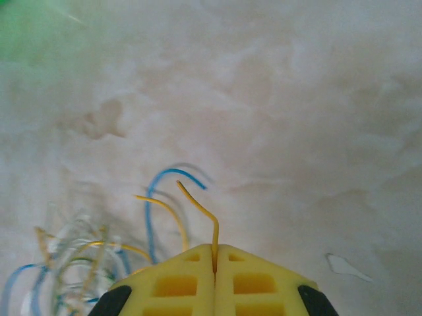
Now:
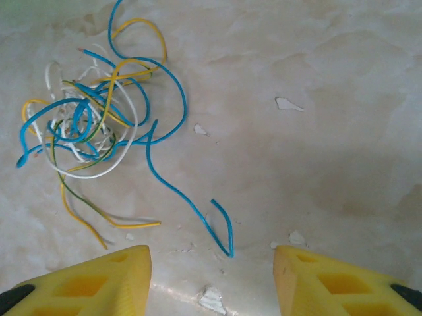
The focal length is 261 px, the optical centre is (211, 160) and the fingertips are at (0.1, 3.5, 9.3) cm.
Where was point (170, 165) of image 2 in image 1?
out of view
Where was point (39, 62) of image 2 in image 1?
[51, 166]
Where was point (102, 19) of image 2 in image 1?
[103, 120]
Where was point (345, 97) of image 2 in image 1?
out of view
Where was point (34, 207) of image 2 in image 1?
out of view
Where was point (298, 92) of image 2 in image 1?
[362, 251]
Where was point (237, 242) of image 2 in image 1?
out of view
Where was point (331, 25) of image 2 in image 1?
[405, 147]
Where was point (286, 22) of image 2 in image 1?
[332, 138]
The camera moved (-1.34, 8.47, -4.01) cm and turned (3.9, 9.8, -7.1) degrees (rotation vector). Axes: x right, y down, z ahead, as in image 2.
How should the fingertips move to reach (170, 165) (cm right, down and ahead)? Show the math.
Match in image 1: out of view, so can't triangulate
Depth by eye ≈ 16.2 cm
Right of the camera = (x − centre x) × depth / focal length = (170 − 211) × 16.2 / 261 = -2.5 cm
Down from the camera = (y − centre y) × depth / focal length = (165 − 160) × 16.2 / 261 = 0.3 cm
From the fingertips = (right, down, depth) − fingertips = (-2.5, 0.3, 16.2) − (0.1, 3.5, 9.3) = (-2.6, -3.2, 6.9) cm
Between the fingers? no
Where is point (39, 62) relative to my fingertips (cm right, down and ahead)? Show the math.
Match in image 1: (51, 166)
Lens distortion: small
Without the rotation = (51, 166) rotated by (-3.9, -9.8, 7.1) degrees = (-19, 160)
Disparity in y = 160 − 62 = 98 px
Pixels from centre = 160 − 160 = 0 px
Depth = (focal length × move down − pixels from centre × move ahead) / disparity = (261 × 8.47 − 0 × (-4.01)) / 98 = (2210.67 − 0) / 98 = 2210.67 / 98 = 22.6 cm
Right of the camera ≈ -15.1 cm
Down from the camera ≈ -8.7 cm
From the fingertips = (right, down, depth) − fingertips = (-15.1, -8.7, 22.6) − (0.1, 3.5, 9.3) = (-15.2, -12.2, 13.3) cm
Between the fingers? no
